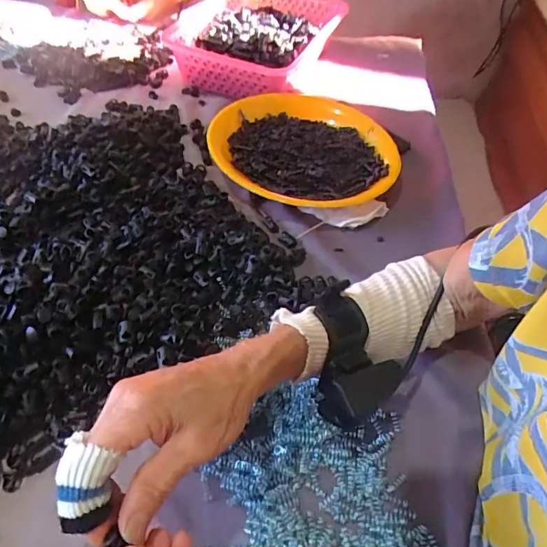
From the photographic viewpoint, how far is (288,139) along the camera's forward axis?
0.582 meters

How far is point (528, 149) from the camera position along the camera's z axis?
127.1cm

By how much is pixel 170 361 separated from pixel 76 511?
0.577ft

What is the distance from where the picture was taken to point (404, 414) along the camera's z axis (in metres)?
0.384

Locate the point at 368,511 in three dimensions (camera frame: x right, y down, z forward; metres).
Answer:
(0.073, 0.183, 0.333)

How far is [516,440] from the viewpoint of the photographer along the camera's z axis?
0.288 meters

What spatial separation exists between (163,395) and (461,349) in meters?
0.297

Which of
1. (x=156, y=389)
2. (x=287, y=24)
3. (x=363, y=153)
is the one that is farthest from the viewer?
(x=287, y=24)

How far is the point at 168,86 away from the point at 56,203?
0.321 meters

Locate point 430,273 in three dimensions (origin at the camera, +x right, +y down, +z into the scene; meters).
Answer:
(0.129, 0.000, 0.359)

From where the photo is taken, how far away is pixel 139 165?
54.9 centimetres

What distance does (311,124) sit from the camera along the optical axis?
2.043 feet

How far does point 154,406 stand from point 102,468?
0.120 ft

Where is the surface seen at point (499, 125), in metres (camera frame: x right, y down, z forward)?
(0.678, -0.443, 1.315)

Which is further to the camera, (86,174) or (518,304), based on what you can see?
(86,174)

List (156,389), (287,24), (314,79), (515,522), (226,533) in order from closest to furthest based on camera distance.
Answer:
(156,389), (515,522), (226,533), (287,24), (314,79)

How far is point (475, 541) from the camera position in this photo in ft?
1.017

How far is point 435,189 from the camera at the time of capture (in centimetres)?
58.2

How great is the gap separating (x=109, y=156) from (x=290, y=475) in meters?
0.409

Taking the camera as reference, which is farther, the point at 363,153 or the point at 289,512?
the point at 363,153

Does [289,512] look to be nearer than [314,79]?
Yes

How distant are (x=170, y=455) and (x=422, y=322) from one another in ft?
0.733

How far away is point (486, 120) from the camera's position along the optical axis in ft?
4.424
